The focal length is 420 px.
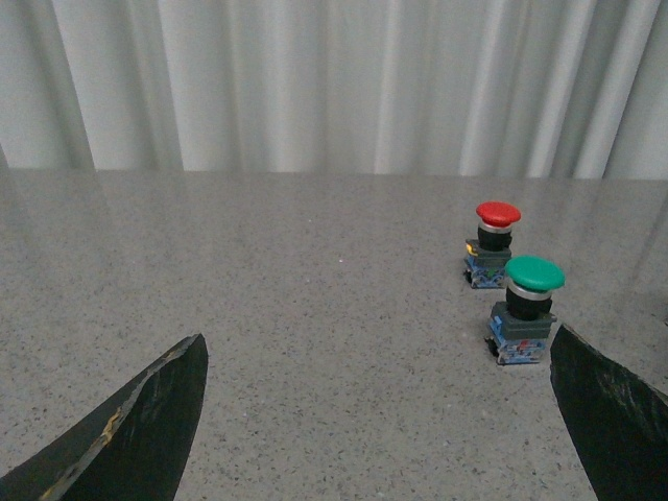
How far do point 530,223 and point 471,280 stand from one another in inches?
7.35

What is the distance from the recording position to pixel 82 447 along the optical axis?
0.06 meters

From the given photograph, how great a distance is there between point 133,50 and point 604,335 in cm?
69.7

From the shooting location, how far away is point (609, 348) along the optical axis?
32.2 centimetres

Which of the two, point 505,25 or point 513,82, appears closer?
point 505,25

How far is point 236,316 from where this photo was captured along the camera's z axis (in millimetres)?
350

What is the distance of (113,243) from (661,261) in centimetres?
59.7

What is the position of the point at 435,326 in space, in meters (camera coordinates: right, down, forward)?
(0.084, 0.057, 0.342)

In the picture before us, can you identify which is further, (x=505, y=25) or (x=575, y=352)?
(x=505, y=25)

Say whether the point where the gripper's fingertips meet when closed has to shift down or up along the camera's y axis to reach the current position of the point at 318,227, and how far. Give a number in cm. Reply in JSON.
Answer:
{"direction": "up", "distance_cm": 5.4}

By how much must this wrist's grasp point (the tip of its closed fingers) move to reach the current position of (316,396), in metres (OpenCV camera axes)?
(-0.021, 0.074, 0.175)

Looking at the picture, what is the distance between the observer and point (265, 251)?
0.45m

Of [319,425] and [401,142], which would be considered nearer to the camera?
[319,425]

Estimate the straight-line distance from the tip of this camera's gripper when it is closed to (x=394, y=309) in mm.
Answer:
265

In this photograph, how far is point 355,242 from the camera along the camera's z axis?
1.541 ft

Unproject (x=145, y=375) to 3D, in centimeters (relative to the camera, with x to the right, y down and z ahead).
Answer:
(-3.6, 2.3, 7.9)

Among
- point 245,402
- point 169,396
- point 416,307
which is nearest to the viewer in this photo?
point 169,396

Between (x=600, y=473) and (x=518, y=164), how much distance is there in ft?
2.24

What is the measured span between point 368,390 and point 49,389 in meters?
0.21

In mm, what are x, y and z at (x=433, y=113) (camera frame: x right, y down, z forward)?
(155, -222, 643)

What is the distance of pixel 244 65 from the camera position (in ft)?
2.02

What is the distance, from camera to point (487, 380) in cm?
29.0

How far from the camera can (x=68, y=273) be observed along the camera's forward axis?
1.331 ft

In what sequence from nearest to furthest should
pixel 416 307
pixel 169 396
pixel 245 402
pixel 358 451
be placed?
pixel 169 396 < pixel 358 451 < pixel 245 402 < pixel 416 307

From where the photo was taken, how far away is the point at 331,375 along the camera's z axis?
11.52 inches

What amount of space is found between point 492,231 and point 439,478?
0.21m

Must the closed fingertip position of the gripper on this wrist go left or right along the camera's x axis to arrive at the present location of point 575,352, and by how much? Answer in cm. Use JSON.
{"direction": "right", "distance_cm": 4.2}
